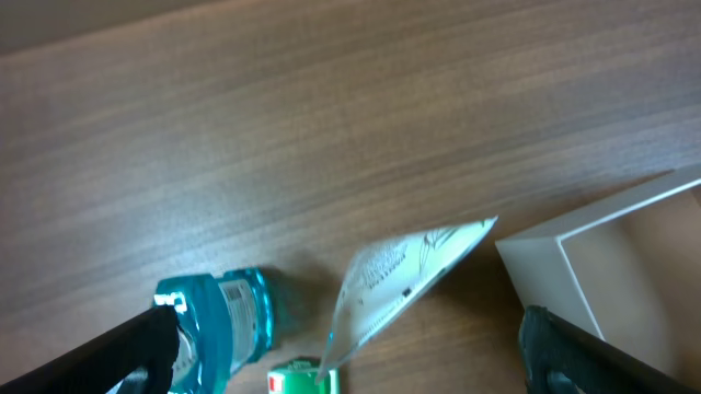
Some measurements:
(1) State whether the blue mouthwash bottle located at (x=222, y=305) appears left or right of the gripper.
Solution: Left.
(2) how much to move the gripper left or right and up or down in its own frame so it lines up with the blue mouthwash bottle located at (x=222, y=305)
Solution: 78 mm to the left; 83 mm down.
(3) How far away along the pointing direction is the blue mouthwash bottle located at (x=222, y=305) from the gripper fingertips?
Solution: Approximately 95 mm.
